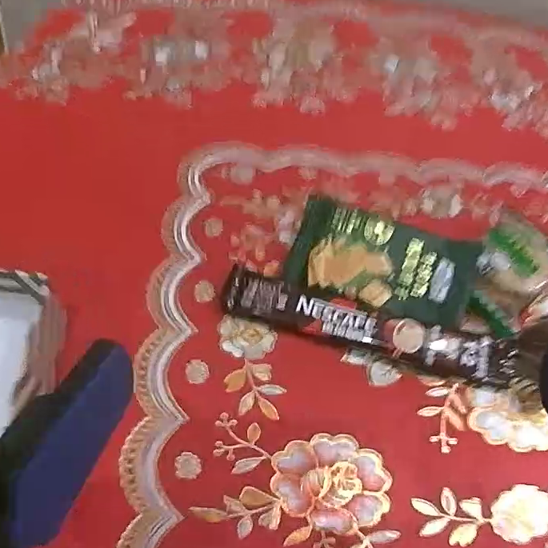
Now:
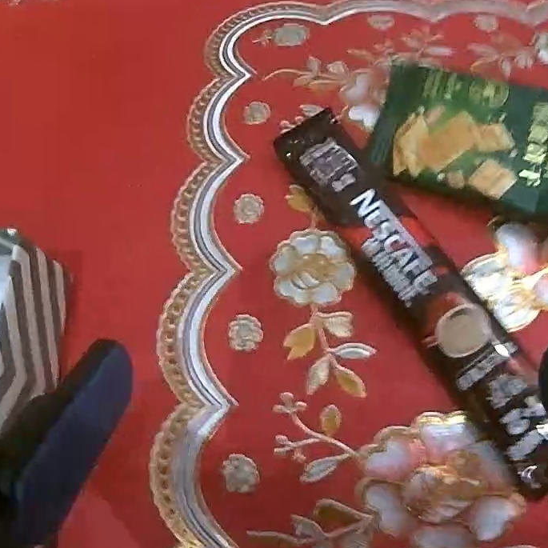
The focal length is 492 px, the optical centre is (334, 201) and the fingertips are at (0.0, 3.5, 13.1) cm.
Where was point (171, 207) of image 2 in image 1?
[147, 283]
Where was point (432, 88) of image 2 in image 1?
[338, 223]
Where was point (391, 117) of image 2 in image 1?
[307, 240]
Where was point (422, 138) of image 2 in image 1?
[329, 260]
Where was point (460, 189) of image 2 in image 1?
[352, 299]
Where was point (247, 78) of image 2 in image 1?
[208, 200]
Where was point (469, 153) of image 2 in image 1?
[361, 274]
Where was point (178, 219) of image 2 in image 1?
[152, 292]
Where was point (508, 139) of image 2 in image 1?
[389, 266]
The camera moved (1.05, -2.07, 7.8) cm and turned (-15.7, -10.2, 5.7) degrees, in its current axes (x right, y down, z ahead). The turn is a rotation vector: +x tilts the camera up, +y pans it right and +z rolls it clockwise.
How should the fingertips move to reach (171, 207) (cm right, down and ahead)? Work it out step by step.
In image 1: (147, 283)
Lens distortion: too large to triangulate
Depth by eye ≈ 17.7 cm
Right of the camera ≈ -6.1 cm
Down from the camera ≈ 0.2 cm
Offset = (right, down, depth) − fingertips = (-6.1, 0.2, 17.7) − (0.0, 3.5, 13.1) = (-6.1, -3.3, 4.6) cm
Between the fingers? no
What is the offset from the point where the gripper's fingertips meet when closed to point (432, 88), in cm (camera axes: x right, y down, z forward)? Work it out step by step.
In image 1: (338, 223)
Lens distortion: small
Corrected for the turn = (338, 223) rotated by (15.7, 10.2, -5.7) degrees = (424, 80)
Shift in x = 424 − 432 = -8 px, too small to triangulate
Depth by eye ≈ 17.1 cm
Right of the camera ≈ 3.5 cm
Down from the camera ≈ -4.1 cm
Offset = (right, down, depth) − fingertips = (3.5, -4.1, 17.1) − (0.0, 3.5, 13.1) = (3.5, -7.6, 4.0) cm
Between the fingers? no
